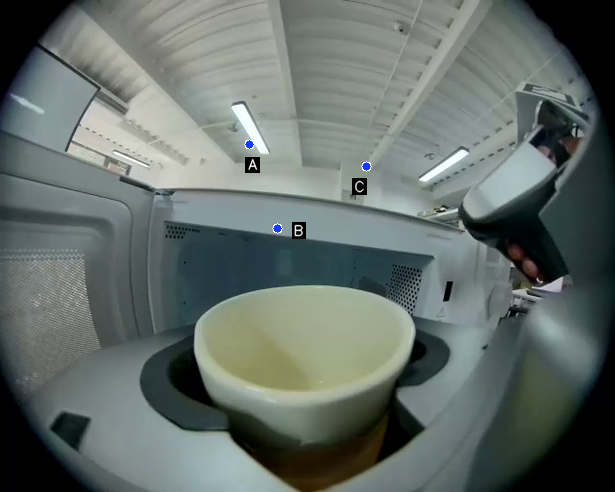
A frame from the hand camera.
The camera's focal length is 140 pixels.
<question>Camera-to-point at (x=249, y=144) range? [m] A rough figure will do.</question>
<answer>Approx. 2.7 metres</answer>
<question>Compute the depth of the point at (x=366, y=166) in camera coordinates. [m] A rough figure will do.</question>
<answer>Approx. 2.9 metres</answer>
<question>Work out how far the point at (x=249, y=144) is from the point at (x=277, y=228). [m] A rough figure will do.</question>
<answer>Approx. 3.6 metres</answer>
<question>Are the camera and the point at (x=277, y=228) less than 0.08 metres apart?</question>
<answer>Nope</answer>
